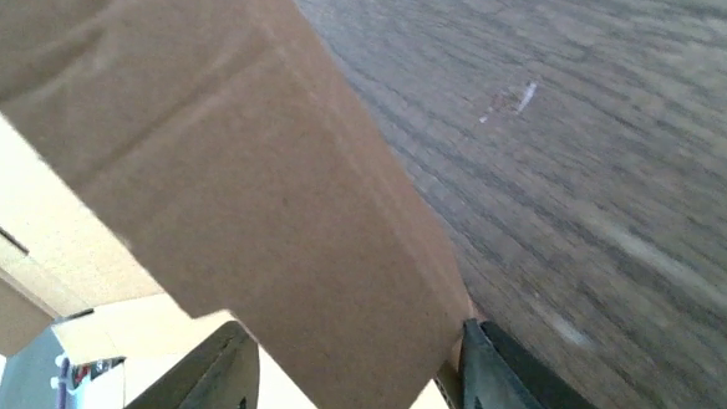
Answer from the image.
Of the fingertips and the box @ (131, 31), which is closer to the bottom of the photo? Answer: the fingertips
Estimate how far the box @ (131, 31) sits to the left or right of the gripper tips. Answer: left: 1.2 in
